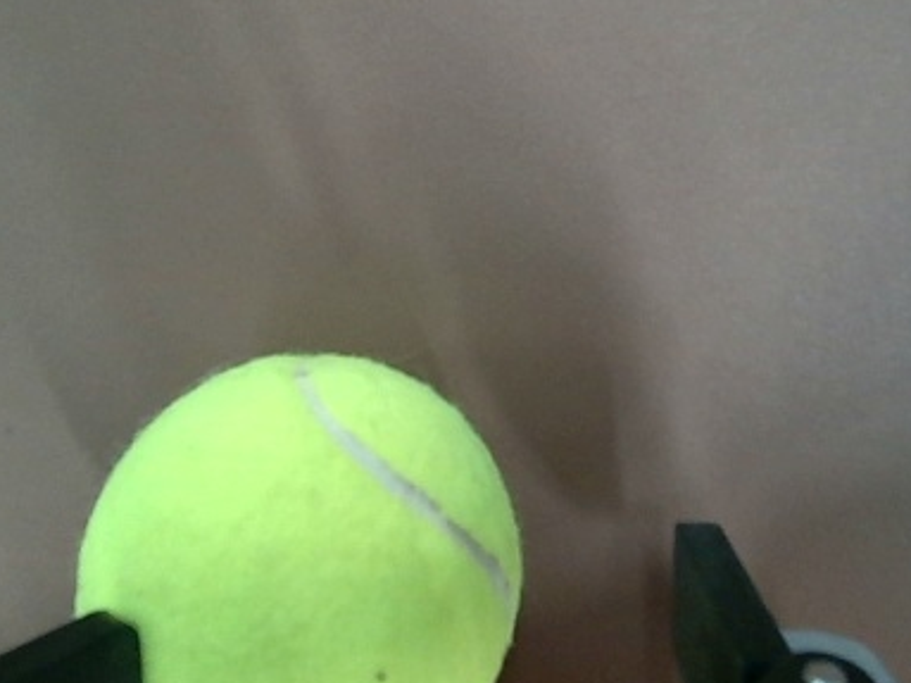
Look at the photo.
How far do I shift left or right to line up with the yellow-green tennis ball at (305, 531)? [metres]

The left-right offset of the yellow-green tennis ball at (305, 531) with respect to the end effector is 0.012 m left.

